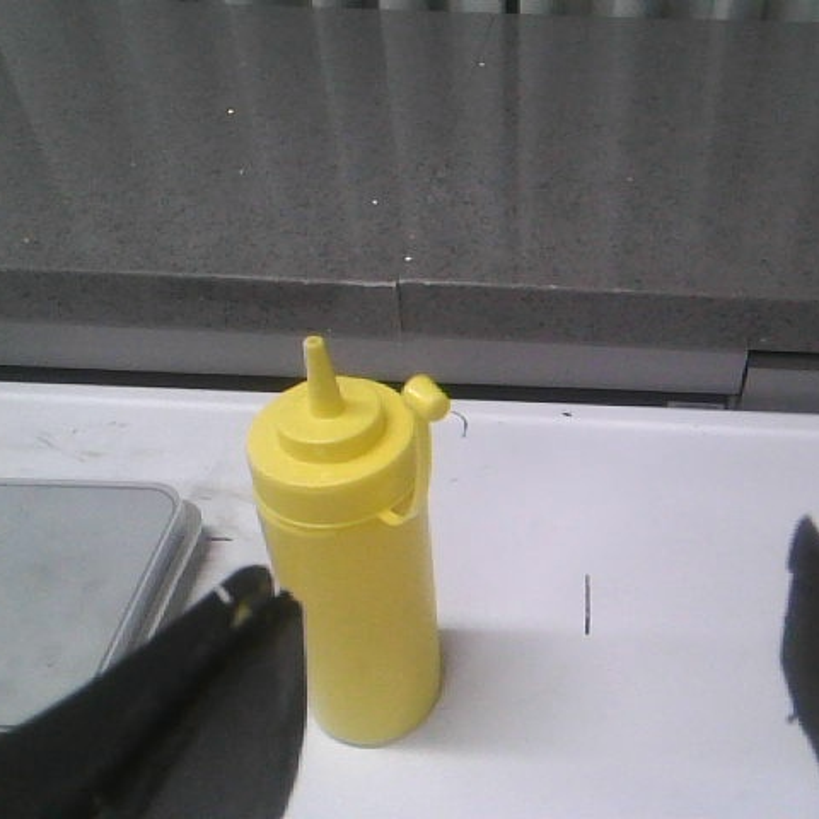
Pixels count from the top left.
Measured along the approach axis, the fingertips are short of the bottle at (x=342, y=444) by 15.9 centimetres.
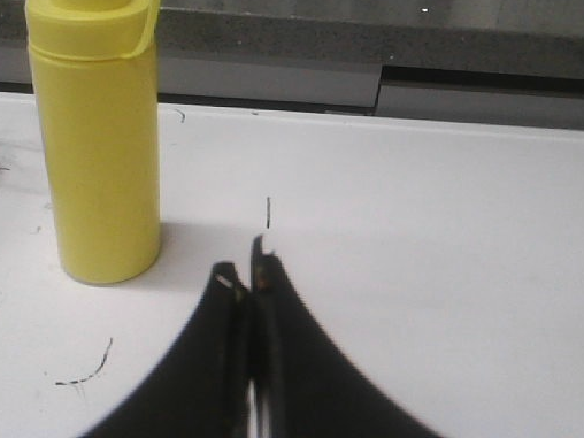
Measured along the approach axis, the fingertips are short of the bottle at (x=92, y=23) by 16.1 centimetres.
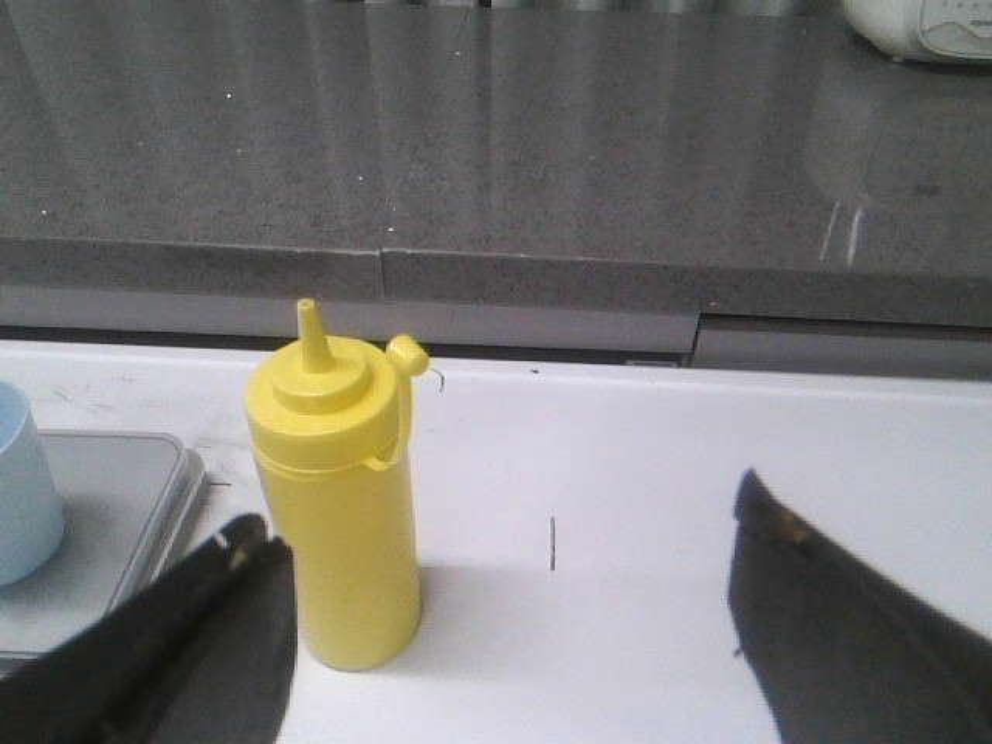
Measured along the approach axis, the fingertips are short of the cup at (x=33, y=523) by 21.0 centimetres.
